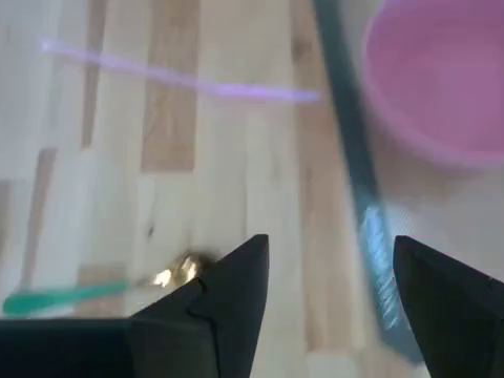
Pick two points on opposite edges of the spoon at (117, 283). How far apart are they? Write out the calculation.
Physical size ≈ 16.0 cm
Endpoints: (4, 311), (212, 261)
Apparent size = √((212 − 4)² + (311 − 261)²) = 214 px
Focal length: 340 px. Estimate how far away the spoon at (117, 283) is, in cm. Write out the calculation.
Depth = focal length × physical size ÷ apparent size = 340 × 16.0 ÷ 214 = 25.4 cm
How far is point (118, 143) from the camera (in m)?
0.293
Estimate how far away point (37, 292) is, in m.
0.260
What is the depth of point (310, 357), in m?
0.250
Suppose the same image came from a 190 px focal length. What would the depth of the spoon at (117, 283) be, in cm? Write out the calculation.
Depth = focal length × physical size ÷ apparent size = 190 × 16.0 ÷ 214 = 14.2 cm
